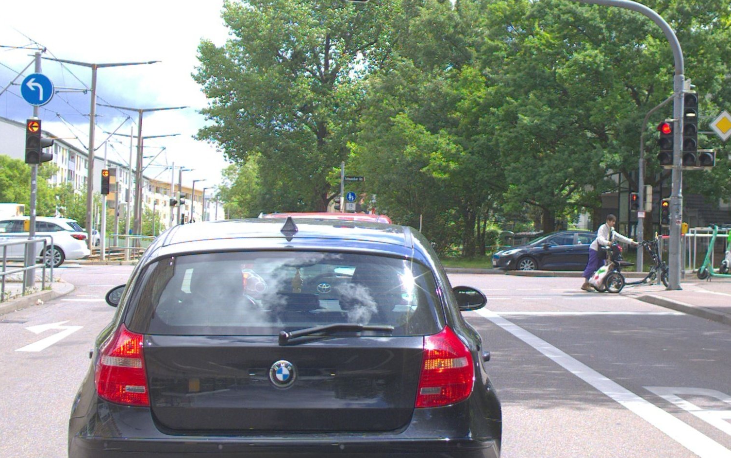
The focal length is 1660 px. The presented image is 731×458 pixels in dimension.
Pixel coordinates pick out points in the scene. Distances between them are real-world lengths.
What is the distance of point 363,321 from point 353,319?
0.06 metres

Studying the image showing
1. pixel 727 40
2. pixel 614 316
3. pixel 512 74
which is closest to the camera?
pixel 614 316

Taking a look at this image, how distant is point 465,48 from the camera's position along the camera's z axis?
72.8 m

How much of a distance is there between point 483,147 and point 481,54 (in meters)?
7.51

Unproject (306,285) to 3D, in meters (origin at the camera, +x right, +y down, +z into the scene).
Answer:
(-0.29, 0.28, 8.20)

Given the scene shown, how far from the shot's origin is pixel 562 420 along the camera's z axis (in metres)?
11.9

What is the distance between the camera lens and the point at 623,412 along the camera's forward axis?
12.5 meters

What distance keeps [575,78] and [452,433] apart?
5207cm

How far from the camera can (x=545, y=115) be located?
192ft

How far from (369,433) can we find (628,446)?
505 centimetres

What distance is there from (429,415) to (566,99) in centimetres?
5335

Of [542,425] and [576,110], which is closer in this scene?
[542,425]

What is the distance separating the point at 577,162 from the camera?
57365 mm

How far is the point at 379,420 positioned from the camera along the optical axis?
6052 mm

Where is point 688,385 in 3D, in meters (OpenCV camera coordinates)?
(2.84, 1.36, 14.63)

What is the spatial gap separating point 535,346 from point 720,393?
4501 mm

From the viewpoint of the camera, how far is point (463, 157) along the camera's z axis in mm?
65161

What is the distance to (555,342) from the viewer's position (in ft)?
63.1

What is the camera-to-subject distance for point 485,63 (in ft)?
236

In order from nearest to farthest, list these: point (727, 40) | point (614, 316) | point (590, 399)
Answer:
point (590, 399) → point (614, 316) → point (727, 40)

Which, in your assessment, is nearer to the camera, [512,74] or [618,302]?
[618,302]

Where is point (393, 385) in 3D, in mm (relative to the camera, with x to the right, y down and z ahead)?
(101, 564, 6047)

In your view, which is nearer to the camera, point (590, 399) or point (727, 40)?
point (590, 399)
